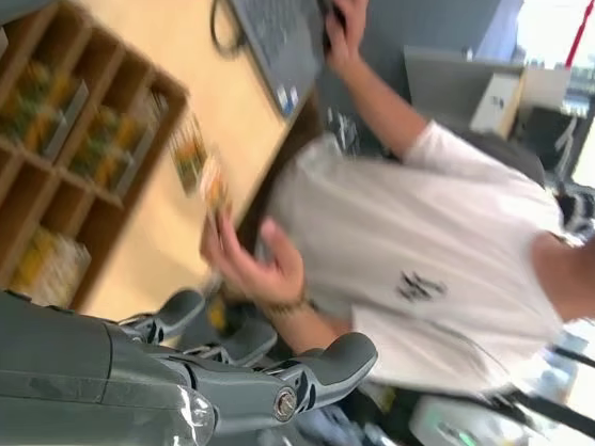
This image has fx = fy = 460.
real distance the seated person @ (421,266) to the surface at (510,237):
11.7 centimeters.
